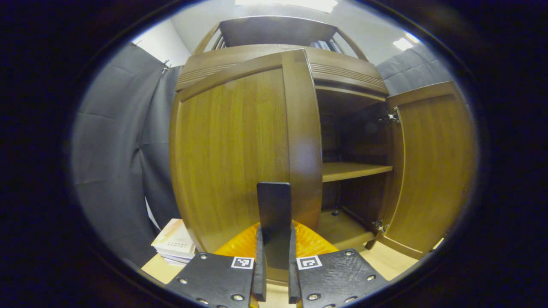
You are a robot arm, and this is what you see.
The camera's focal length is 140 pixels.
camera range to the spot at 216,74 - 186 mm.
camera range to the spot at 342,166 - 412 mm.
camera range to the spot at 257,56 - 253 mm.
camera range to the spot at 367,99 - 308 mm.
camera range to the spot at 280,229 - 115 mm.
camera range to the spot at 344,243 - 333 mm.
